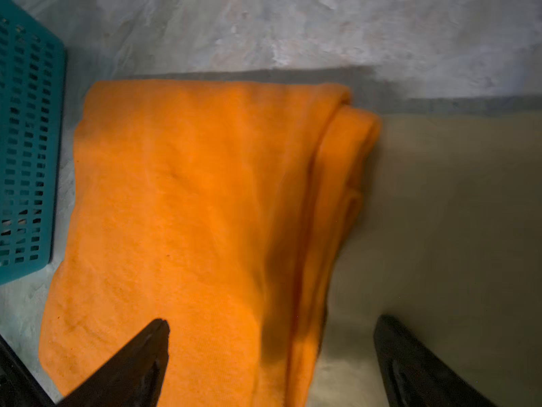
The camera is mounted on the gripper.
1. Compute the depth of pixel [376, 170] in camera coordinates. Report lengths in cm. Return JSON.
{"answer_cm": 10.8}
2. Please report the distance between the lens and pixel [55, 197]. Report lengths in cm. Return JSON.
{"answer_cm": 28.8}
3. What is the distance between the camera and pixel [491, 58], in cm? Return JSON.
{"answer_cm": 10.9}
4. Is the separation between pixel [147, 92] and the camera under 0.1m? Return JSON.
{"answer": false}
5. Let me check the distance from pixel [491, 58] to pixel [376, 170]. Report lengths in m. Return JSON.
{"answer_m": 0.072}
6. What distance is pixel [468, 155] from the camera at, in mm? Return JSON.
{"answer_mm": 95}
